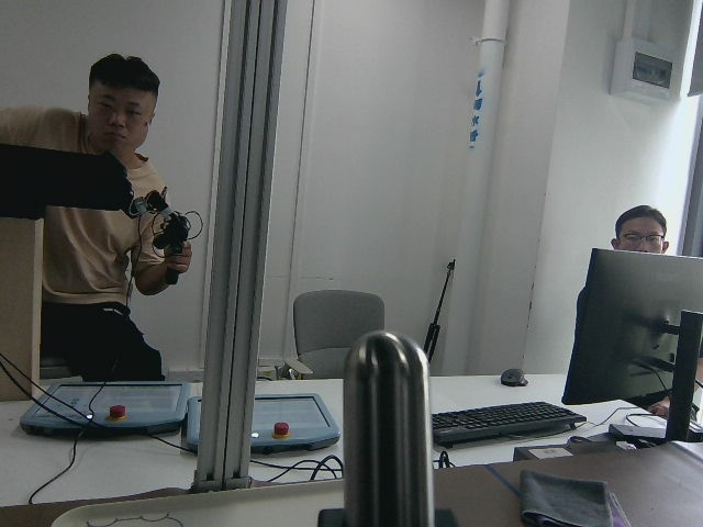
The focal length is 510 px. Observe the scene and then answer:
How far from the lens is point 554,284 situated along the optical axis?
2395 millimetres

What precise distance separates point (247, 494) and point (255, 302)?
0.237 m

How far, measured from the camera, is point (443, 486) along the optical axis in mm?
717

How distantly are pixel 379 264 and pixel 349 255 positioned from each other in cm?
18.5

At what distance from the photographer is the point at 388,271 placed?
2883 mm

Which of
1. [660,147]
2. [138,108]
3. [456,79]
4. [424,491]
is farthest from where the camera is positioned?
[456,79]

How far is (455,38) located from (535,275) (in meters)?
1.418

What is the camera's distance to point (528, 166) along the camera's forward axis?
2.394 metres

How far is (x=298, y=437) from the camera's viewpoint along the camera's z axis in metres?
1.002

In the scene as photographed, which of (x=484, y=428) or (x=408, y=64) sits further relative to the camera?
(x=408, y=64)

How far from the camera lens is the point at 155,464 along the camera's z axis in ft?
2.969

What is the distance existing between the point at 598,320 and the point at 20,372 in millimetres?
1213

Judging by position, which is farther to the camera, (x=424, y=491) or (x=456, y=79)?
(x=456, y=79)

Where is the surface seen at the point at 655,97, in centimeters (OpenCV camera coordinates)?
(141.8, -79.4, 238.2)

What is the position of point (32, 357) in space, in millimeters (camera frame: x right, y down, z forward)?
(-709, 202, 1130)

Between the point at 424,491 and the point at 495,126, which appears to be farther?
the point at 495,126

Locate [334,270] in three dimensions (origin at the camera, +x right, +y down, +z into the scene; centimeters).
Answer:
(-9.6, 2.2, 276.8)

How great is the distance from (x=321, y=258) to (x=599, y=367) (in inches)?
72.20

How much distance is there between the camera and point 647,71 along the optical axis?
7.657 ft

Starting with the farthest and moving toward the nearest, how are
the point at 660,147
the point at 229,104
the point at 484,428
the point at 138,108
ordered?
the point at 660,147 > the point at 138,108 > the point at 484,428 > the point at 229,104

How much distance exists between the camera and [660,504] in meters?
0.721

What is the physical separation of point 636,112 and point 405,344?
9.194ft

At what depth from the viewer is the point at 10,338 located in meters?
1.105
